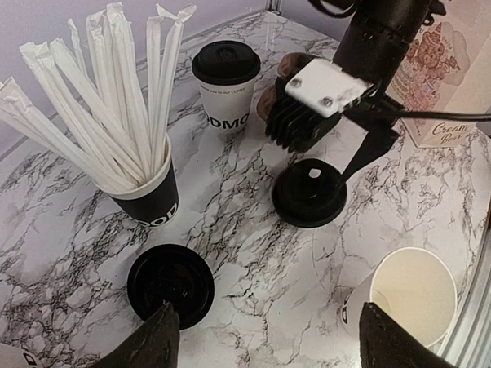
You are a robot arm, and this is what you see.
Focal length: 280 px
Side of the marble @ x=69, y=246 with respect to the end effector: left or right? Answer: left
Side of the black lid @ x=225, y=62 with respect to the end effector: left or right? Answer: left
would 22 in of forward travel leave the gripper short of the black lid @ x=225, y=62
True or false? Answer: false
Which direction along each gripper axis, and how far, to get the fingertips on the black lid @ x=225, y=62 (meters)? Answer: left 0.051 m / up 0.084 m / forward 0.278 m
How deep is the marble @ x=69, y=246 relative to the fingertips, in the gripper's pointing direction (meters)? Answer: 0.162 m
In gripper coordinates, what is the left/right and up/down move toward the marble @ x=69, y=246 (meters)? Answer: left 0.256 m / down 0.113 m
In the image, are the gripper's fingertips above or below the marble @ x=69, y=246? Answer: below
